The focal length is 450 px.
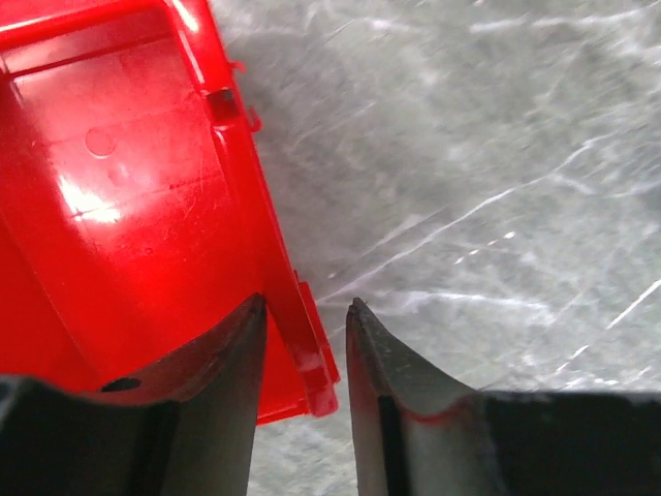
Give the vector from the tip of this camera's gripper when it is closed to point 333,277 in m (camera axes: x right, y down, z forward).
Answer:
(0.009, -0.004, 0.073)

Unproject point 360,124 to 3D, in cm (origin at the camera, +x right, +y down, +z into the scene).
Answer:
(1.3, -5.4, 19.7)

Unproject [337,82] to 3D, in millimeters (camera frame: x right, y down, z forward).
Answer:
(3, -70, 188)

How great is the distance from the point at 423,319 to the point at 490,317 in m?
0.040

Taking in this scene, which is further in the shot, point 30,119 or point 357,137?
point 357,137

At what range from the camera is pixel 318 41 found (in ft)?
0.593

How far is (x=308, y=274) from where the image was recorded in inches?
8.61

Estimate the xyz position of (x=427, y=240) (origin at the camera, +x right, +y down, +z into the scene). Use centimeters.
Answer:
(4.8, -0.4, 22.5)

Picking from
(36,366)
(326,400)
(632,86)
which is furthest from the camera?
(632,86)

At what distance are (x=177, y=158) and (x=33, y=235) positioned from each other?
0.065 metres

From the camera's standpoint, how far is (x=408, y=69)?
192mm

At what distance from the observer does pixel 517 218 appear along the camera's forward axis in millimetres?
230

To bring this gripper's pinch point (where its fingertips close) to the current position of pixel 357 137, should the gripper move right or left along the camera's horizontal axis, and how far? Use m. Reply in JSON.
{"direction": "right", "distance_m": 0.020}

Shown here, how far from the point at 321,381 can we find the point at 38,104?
142 millimetres

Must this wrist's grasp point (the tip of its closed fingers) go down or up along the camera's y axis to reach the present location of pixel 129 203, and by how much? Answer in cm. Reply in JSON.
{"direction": "up", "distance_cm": 3.7}

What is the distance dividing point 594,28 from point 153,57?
19.0 centimetres

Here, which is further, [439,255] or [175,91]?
[439,255]

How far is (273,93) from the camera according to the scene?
185 millimetres

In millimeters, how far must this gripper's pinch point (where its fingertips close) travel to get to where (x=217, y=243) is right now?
66

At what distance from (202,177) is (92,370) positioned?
0.347 feet

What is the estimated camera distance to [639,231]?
24.8 cm

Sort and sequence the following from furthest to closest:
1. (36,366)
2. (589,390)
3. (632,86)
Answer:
1. (589,390)
2. (632,86)
3. (36,366)

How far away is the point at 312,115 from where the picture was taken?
191 mm

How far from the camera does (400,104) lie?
7.74 inches

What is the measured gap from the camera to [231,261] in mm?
201

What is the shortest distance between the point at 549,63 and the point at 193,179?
6.58 inches
